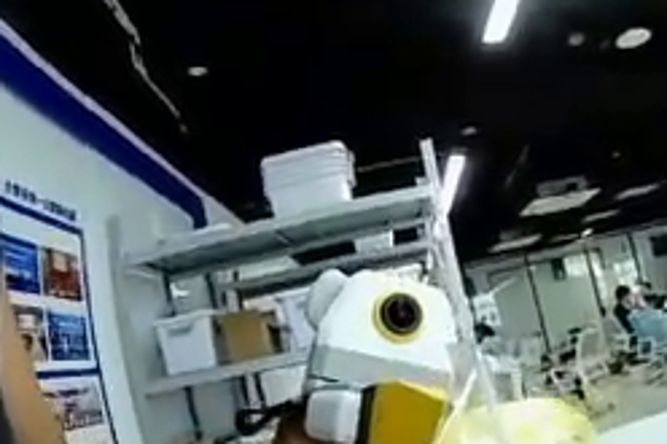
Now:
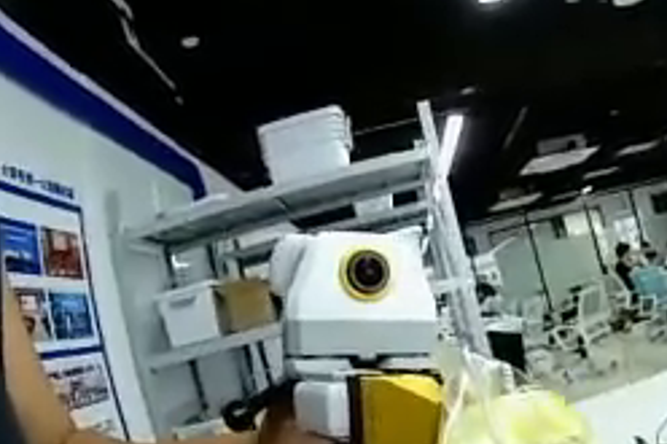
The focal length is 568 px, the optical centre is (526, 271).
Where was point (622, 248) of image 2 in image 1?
[621, 291]
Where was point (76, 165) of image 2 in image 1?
[79, 187]
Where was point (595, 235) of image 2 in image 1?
[594, 277]
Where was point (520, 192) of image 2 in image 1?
[520, 233]
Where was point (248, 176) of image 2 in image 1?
[250, 207]
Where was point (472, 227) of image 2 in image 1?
[471, 267]
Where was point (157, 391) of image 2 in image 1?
[152, 417]
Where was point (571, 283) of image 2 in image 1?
[570, 325]
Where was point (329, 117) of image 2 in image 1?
[332, 151]
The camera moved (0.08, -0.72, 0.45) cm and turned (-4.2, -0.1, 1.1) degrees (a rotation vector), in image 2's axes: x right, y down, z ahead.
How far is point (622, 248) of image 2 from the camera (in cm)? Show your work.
Same point in image 1: (621, 291)
Lens distortion: small
Corrected for the turn = (621, 291) rotated by (4.2, 0.1, -1.1) degrees = (622, 248)
Disparity in x = 622 - 622 = 0 px, too small to triangulate
Depth by eye: about 583.7 cm
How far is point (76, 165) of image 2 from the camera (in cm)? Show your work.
Same point in image 1: (79, 187)
Lens distortion: too large to triangulate
Depth by eye: about 180.1 cm
